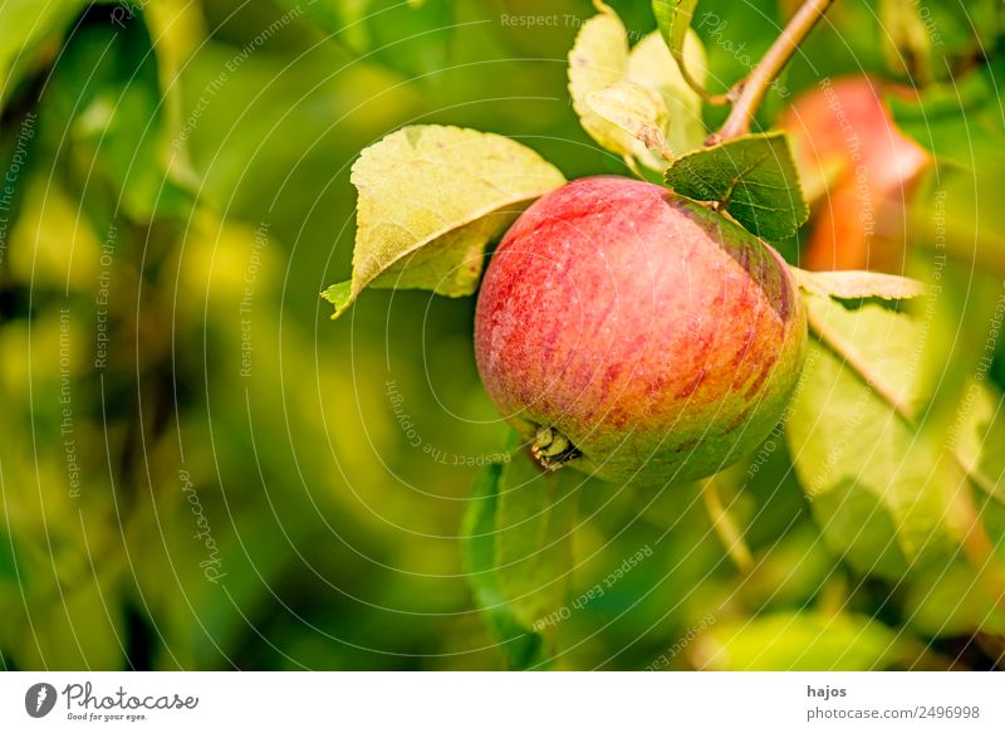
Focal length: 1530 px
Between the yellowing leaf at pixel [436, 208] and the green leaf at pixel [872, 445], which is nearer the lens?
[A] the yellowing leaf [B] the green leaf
A
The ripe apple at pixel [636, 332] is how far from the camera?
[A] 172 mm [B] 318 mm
B
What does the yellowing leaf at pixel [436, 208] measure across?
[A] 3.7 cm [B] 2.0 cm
A
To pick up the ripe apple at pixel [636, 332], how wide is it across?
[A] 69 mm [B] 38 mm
A
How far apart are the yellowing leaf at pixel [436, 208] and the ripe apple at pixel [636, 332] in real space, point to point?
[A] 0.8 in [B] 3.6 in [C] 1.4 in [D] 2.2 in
D
